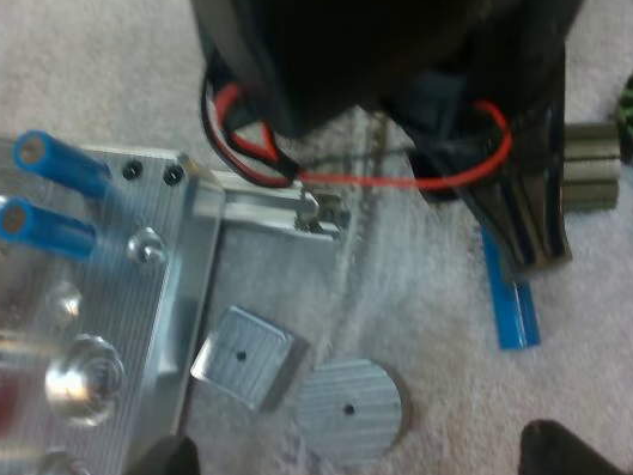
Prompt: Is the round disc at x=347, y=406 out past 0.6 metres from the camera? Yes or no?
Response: No

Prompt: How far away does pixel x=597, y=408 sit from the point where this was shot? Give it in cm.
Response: That's 32.6 centimetres.

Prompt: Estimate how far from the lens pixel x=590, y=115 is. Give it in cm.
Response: About 35.2 centimetres.

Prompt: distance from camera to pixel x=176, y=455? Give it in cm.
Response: Its depth is about 9.3 centimetres.

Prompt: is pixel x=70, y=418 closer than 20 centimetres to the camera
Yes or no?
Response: No

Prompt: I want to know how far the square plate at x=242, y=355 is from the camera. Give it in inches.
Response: Looks like 13.7 inches.

